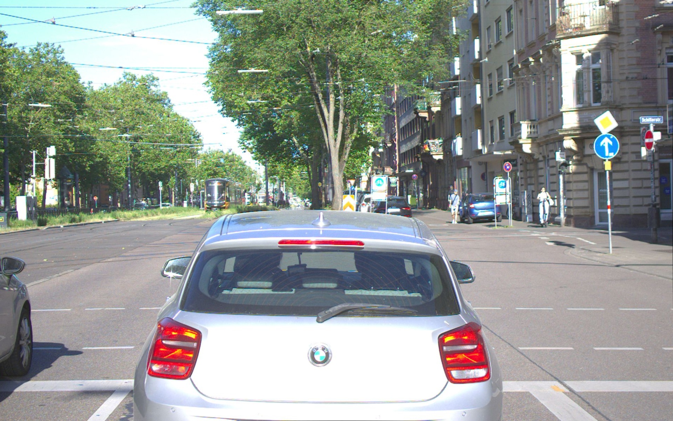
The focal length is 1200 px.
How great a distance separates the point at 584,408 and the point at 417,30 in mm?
53774

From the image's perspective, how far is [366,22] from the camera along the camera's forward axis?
63412mm

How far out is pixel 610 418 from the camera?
8.33 metres

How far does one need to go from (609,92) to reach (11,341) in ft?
153

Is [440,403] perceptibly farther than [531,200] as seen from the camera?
No

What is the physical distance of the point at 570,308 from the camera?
16051 mm

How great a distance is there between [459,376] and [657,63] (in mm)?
44655

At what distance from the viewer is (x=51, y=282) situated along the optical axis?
2003 centimetres

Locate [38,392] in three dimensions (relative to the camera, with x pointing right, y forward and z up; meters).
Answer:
(-2.27, 9.24, -1.42)

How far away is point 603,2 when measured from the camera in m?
47.3

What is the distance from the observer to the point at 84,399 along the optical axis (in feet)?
28.9

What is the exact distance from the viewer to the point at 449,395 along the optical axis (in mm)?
5113

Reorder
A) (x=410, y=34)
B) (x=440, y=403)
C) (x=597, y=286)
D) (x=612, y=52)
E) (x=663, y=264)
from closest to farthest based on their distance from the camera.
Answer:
(x=440, y=403), (x=597, y=286), (x=663, y=264), (x=612, y=52), (x=410, y=34)

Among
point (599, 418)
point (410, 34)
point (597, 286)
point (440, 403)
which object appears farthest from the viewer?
point (410, 34)

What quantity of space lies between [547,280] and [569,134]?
1222 inches

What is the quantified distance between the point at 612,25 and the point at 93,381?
133ft

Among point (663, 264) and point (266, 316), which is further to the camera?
point (663, 264)

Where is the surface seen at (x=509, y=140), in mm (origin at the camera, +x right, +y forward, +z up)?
(10054, 68769, 3755)

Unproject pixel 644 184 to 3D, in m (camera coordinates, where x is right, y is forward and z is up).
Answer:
(12.29, 47.63, 0.86)

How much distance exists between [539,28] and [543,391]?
5089cm

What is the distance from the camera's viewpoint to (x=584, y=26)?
158ft

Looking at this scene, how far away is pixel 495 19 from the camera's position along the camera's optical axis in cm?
7295

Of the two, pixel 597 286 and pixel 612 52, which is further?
pixel 612 52
